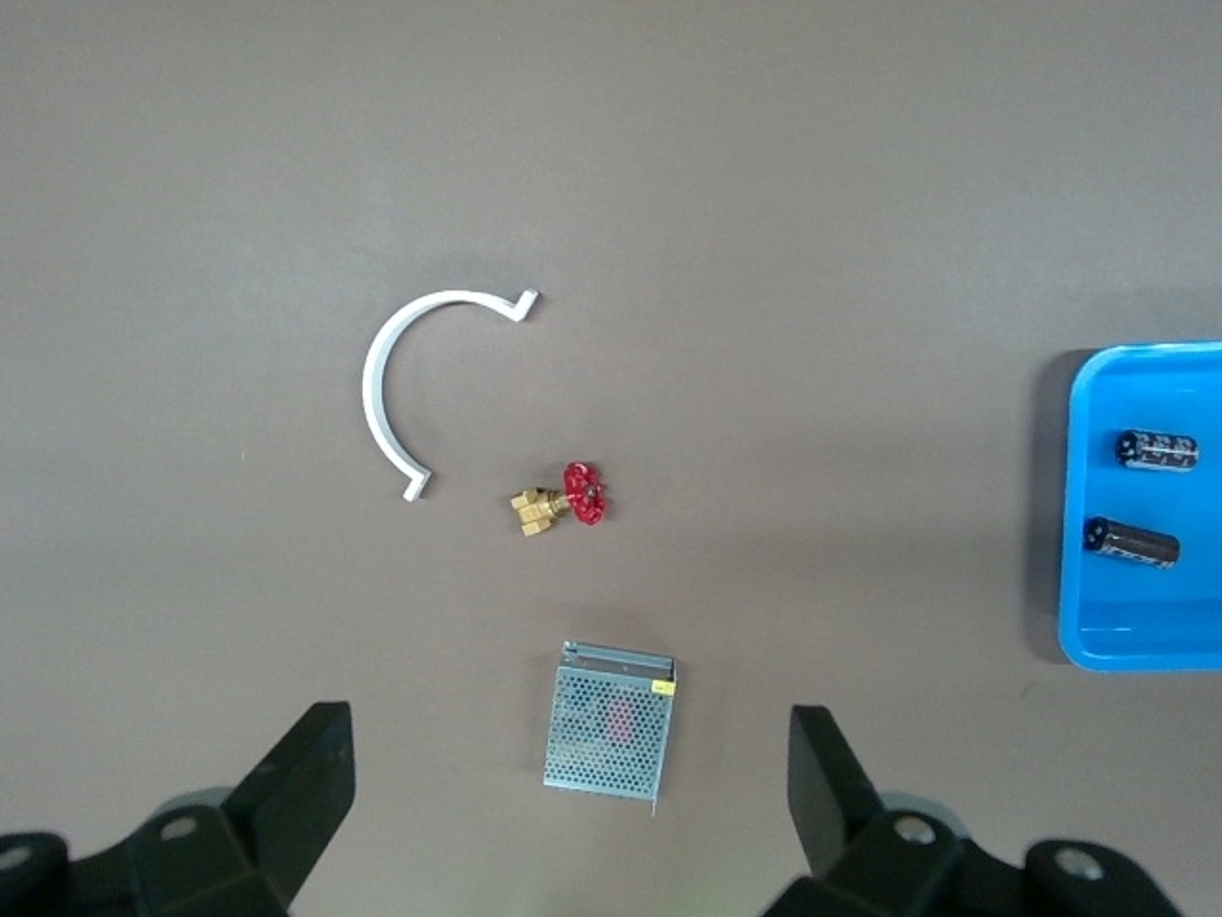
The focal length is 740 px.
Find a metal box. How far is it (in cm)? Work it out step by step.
Pixel: (613, 702)
Endpoints: (597, 791), (621, 650)
Apparent size = √((621 - 597)² + (791 - 650)²) = 143 px
Physical size ≈ 12.2 cm
Distance = focal length × physical size / apparent size = 740 × 12.2 / 143 = 63.1 cm
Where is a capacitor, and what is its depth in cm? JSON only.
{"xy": [1117, 539], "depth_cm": 58.5}
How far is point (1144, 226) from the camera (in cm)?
57.6
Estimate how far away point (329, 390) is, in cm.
62.4
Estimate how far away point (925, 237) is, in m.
0.584
